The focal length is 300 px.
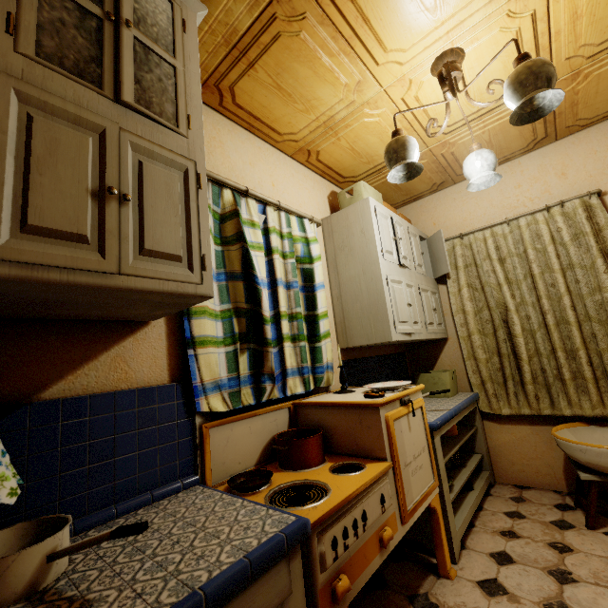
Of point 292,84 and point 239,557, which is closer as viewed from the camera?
point 239,557

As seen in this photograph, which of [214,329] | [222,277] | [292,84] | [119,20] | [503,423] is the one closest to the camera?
[119,20]

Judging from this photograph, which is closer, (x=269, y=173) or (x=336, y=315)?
(x=269, y=173)

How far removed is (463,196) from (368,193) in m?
1.27

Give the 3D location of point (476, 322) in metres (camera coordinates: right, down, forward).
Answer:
(1.65, 0.18, 2.91)

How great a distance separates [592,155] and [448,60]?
174 centimetres

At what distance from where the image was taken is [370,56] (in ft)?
5.63

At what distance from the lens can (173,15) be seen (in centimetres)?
118

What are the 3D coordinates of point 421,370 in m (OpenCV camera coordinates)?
(1.28, 0.73, 3.30)

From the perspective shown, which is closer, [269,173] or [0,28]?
[0,28]

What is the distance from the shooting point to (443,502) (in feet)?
6.16

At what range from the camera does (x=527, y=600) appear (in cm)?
151

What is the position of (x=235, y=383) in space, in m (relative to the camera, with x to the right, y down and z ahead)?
(-0.35, 0.41, 1.55)

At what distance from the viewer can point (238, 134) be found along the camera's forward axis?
208 cm

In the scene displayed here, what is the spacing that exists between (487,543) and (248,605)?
1959 mm

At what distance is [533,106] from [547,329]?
1.86 metres

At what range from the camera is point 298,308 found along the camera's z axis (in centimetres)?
204

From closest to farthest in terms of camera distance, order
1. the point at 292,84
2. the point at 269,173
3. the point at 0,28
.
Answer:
1. the point at 0,28
2. the point at 292,84
3. the point at 269,173

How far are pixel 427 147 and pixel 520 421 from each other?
8.30 ft

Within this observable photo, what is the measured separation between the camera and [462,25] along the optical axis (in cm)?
160

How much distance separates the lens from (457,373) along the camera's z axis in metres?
3.07

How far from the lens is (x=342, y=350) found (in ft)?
8.14

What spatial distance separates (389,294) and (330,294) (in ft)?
1.63
